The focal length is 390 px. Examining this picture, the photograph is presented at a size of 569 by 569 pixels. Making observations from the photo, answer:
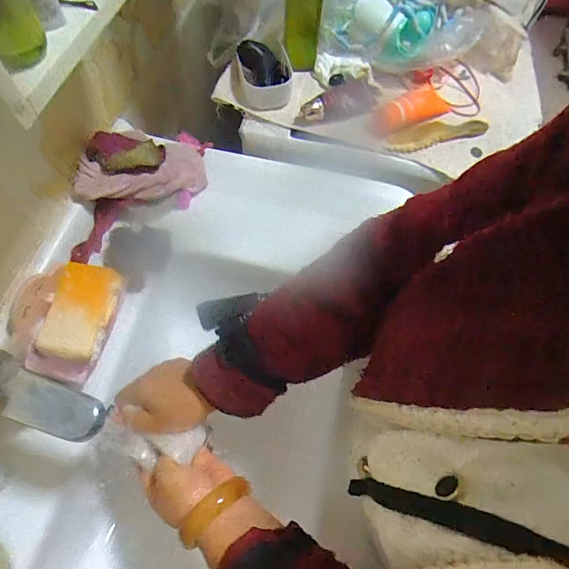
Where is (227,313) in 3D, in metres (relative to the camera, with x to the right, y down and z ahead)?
(-0.062, 0.031, 0.421)

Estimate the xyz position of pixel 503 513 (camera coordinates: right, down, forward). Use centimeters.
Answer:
(9.7, 10.1, 17.3)

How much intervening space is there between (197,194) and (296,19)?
337mm

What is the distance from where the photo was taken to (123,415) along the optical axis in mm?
409

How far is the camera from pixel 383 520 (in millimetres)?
226

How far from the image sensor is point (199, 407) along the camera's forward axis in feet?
1.360

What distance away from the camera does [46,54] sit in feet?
0.999

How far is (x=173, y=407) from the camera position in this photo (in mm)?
411

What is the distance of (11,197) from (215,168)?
257 mm

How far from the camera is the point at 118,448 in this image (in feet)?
1.349

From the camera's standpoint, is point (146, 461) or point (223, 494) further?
point (146, 461)

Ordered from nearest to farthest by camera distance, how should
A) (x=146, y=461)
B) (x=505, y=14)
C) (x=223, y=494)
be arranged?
(x=223, y=494) < (x=146, y=461) < (x=505, y=14)

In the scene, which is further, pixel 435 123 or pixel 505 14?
pixel 505 14

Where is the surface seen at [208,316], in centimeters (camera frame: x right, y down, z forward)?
(-8.2, 3.5, 42.1)

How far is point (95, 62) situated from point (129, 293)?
1.021ft

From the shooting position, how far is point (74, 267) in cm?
47.5

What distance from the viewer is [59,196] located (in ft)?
1.633

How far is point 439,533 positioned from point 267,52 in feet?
2.042

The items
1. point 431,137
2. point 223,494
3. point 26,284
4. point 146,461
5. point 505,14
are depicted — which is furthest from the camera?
point 505,14

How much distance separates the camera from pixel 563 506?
158 millimetres

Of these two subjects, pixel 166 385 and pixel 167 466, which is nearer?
pixel 167 466

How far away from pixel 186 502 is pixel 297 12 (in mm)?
683
